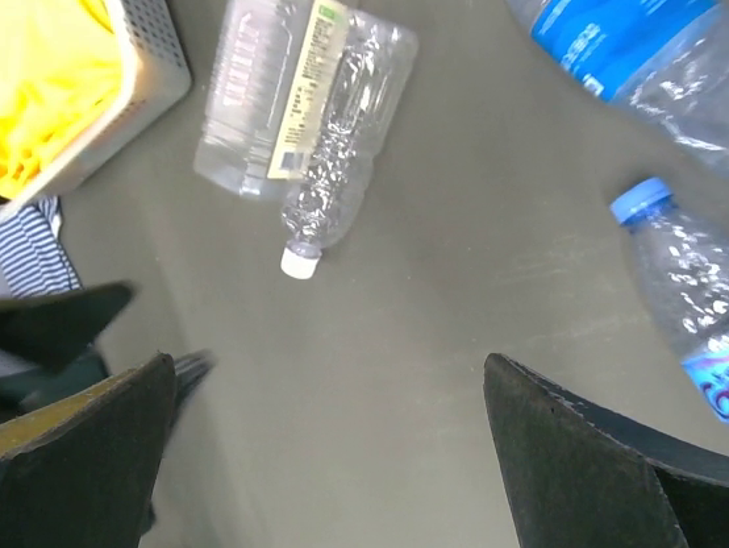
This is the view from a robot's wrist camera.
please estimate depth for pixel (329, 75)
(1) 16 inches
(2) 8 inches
(1)
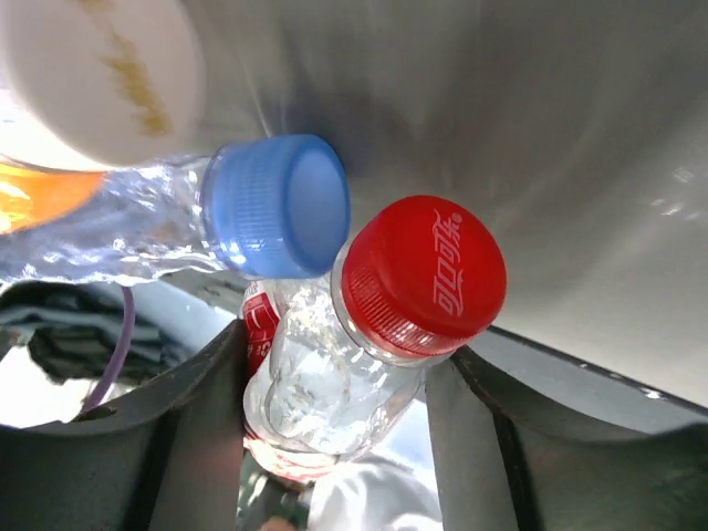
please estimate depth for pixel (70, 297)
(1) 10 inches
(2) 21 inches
(2)
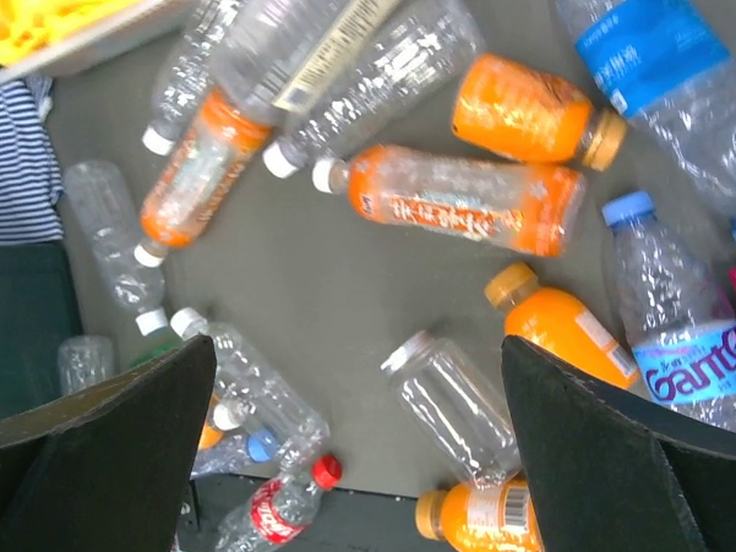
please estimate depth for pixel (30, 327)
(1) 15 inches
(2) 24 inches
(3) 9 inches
(2)
